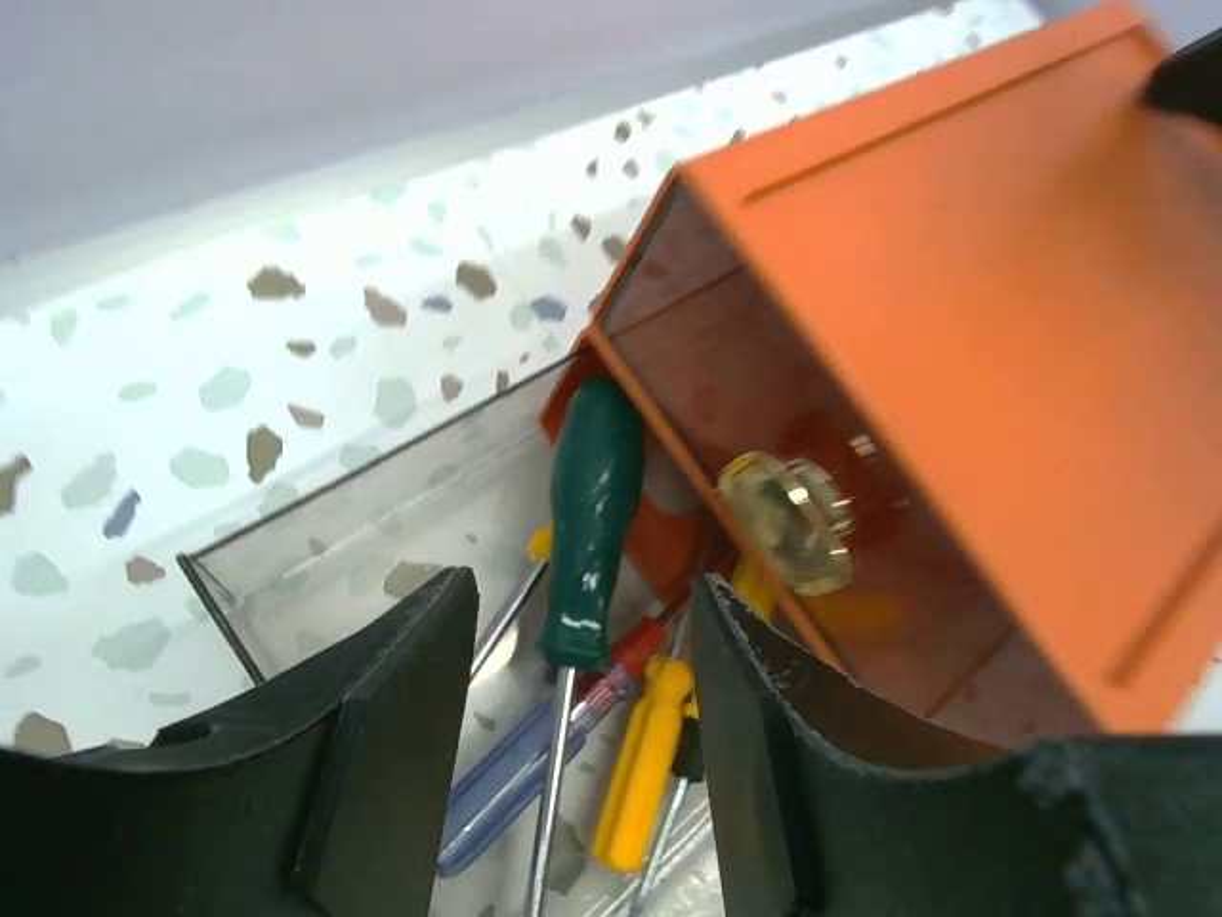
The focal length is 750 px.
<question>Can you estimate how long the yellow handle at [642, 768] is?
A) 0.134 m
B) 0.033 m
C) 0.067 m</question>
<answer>C</answer>
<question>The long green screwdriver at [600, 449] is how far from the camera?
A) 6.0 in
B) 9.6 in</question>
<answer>B</answer>
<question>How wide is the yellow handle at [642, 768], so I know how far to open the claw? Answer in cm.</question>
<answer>1.7 cm</answer>
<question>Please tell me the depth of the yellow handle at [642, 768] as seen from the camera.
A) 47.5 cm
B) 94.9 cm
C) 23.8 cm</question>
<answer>C</answer>
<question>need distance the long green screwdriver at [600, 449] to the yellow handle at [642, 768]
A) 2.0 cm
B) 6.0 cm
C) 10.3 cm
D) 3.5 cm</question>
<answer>C</answer>
